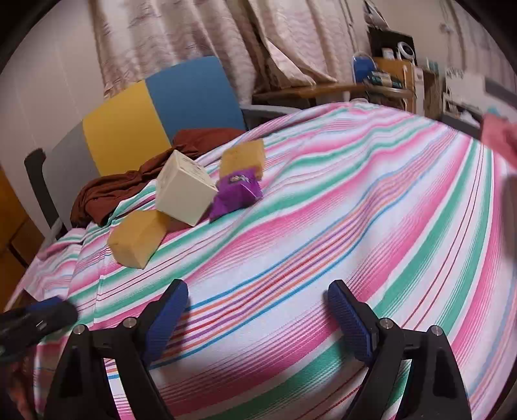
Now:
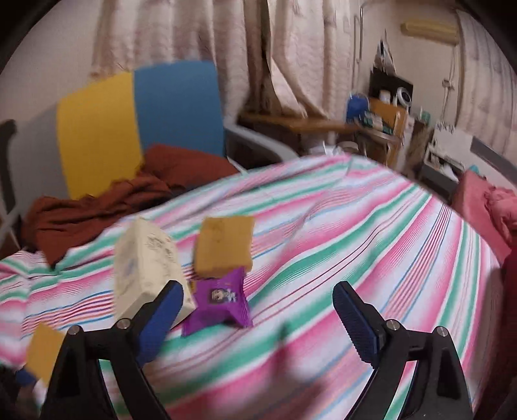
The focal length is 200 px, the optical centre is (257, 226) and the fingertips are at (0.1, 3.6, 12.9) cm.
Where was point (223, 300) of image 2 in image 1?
[238, 180]
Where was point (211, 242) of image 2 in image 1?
[230, 159]
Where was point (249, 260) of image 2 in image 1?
[260, 163]
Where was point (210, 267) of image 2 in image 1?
[230, 172]
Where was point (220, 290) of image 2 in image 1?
[236, 175]
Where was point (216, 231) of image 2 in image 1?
[234, 153]
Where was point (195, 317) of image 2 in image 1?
[218, 199]
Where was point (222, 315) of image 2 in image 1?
[238, 191]
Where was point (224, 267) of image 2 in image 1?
[240, 169]
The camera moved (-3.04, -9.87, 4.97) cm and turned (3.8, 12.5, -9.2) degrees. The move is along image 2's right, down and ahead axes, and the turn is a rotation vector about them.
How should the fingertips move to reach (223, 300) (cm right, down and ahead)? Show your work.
Same point in image 1: (238, 180)
Lens distortion: small
Without the rotation = (238, 180) rotated by (-3.8, -12.5, 9.2) degrees = (200, 186)
Shift in y = 186 - 300 = -114 px
Pixels from centre = 186 - 226 = -40 px
Depth = (focal length * move down - pixels from centre * move ahead) / shift = (200 * (-9.87) - (-40) * 4.97) / (-114) = (-1974 - (-198.8)) / (-114) = -1775.2 / (-114) = 15.6 cm
Right of the camera ≈ -2.8 cm
Down from the camera ≈ 6.1 cm
Offset = (right, down, depth) - fingertips = (-2.8, 6.1, 15.6) - (0.1, 3.6, 12.9) = (-2.9, 2.5, 2.7) cm
If I closed now, would that point be between the fingertips? no
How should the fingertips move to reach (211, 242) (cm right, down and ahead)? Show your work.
Same point in image 1: (230, 159)
Lens distortion: small
Without the rotation = (230, 159) rotated by (-3.8, -12.5, 9.2) degrees = (195, 163)
Shift in y = 163 - 242 = -79 px
Pixels from centre = 163 - 226 = -63 px
Depth = (focal length * move down - pixels from centre * move ahead) / shift = (200 * (-9.87) - (-63) * 4.97) / (-79) = (-1974 - (-313.11)) / (-79) = -1660.89 / (-79) = 21.0 cm
Right of the camera ≈ -5.0 cm
Down from the camera ≈ 1.7 cm
Offset = (right, down, depth) - fingertips = (-5.0, 1.7, 21.0) - (0.1, 3.6, 12.9) = (-5.1, -1.9, 8.1) cm
If I closed now, would that point be between the fingertips? no
